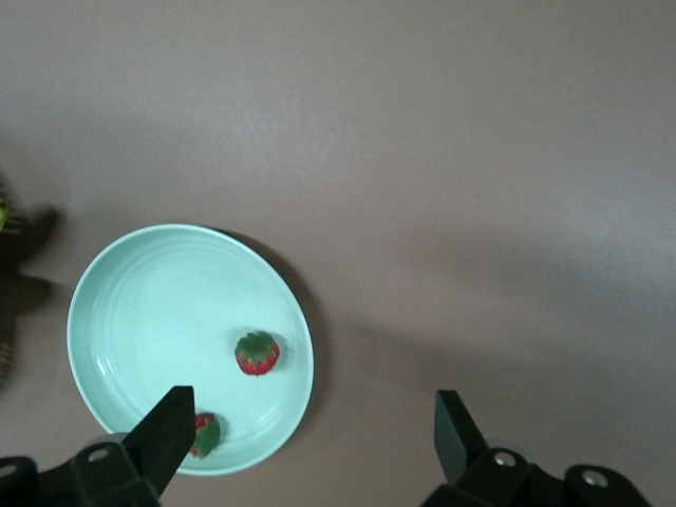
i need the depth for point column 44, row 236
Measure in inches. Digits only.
13.3
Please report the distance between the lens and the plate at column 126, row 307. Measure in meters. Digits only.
0.332
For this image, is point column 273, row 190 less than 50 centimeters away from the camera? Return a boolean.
True
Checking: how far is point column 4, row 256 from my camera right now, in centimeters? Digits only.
34.6
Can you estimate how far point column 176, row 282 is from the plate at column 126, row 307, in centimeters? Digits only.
5.0
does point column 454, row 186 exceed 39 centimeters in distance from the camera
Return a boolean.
False
